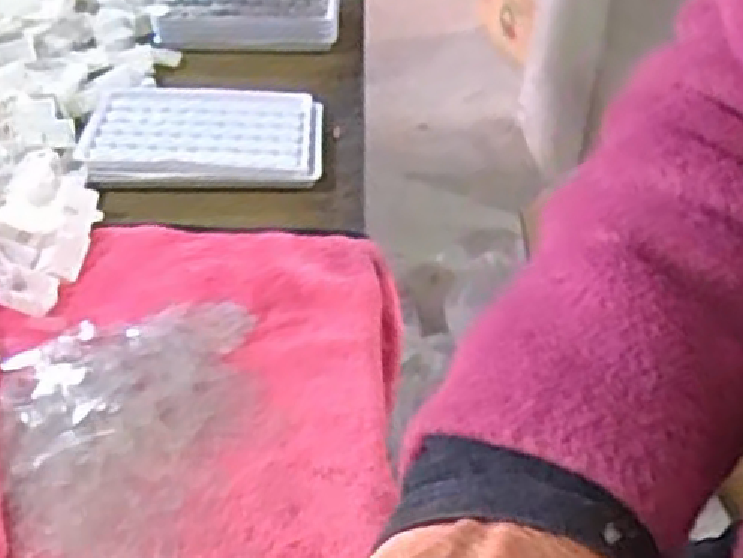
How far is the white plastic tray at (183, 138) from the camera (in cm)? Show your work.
Opposite edges: (79, 138), (323, 140)
True span ≈ 14.4 cm
Span in the image = √((323 − 79)² + (140 − 138)²) = 244 px
Focal length ≈ 990 px
Depth = focal length × true span / span in the image = 990 × 14.4 / 244 = 58.4 cm
